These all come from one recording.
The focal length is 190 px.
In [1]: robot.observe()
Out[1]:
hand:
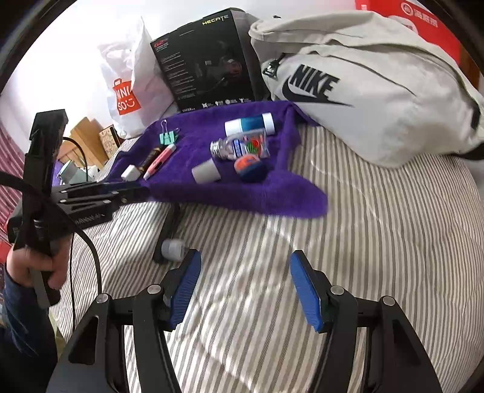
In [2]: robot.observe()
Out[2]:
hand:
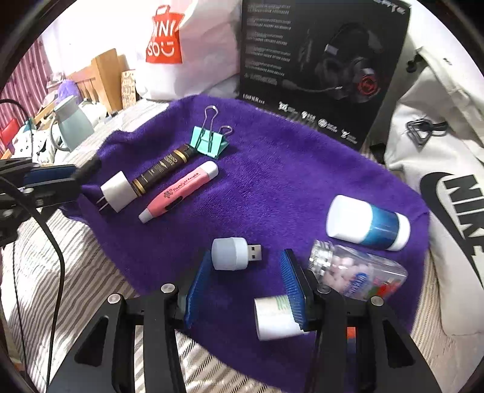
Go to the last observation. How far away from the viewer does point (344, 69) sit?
It's roughly 15.2 cm from the lens.
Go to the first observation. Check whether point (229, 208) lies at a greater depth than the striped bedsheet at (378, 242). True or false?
True.
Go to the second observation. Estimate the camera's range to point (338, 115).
It's 20.6 cm away.
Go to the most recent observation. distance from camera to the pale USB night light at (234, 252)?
12.2 cm or so.
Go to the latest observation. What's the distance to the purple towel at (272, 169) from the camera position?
Approximately 19.0 cm.
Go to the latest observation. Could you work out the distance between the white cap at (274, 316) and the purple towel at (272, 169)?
About 14.1 cm, straight-line.
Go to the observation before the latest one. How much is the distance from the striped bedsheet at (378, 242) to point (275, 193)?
Roughly 12.1 cm.
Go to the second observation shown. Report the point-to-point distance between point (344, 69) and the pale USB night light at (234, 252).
Straight line: 23.1 cm.
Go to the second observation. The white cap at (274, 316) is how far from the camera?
The camera is 9.2 cm from the white cap at (274, 316).
